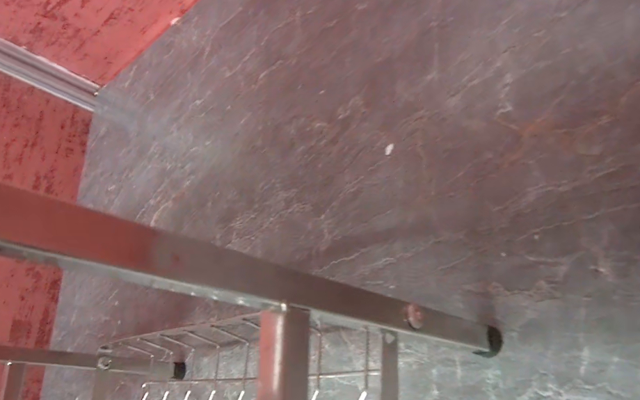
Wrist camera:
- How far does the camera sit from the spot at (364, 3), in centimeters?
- 40.2cm
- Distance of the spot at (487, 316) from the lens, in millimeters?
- 252mm
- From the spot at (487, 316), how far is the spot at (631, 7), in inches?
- 6.3in
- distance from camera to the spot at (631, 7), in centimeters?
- 25.4cm
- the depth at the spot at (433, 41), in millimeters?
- 340mm
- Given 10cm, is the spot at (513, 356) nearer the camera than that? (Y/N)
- N
